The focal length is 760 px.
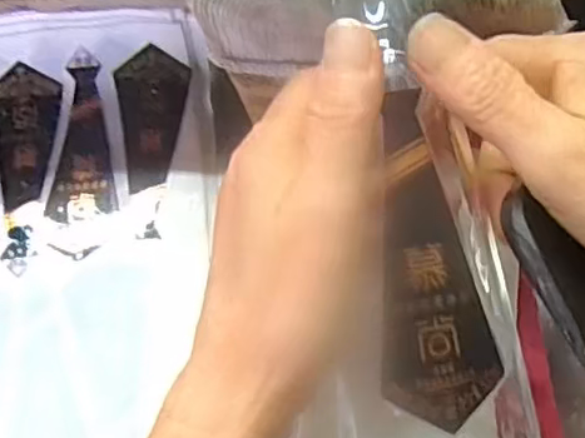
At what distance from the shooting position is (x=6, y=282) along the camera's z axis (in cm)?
38.8

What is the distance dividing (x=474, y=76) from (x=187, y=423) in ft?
0.412

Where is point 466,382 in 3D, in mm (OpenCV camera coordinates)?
(52, 49, 223)

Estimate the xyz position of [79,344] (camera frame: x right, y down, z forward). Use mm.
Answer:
(-98, 59, 374)

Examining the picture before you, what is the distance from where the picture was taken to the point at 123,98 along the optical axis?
40.8 centimetres

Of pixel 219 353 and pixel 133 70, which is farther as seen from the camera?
pixel 133 70

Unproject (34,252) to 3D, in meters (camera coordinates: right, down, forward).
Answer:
(-0.123, 0.016, 0.391)

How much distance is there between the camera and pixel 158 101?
1.332 feet

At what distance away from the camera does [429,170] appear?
0.227 m

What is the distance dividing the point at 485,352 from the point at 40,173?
264 millimetres

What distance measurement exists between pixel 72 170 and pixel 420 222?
23.1 cm

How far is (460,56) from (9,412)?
0.881 ft

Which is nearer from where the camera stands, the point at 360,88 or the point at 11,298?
the point at 360,88

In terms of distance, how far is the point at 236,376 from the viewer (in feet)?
0.703

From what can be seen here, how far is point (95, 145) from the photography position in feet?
1.330

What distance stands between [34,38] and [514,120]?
0.295m

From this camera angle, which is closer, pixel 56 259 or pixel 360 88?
pixel 360 88

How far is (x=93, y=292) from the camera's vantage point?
380mm

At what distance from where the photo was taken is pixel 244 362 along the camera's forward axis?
21.3 cm

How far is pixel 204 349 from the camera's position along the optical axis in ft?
0.730
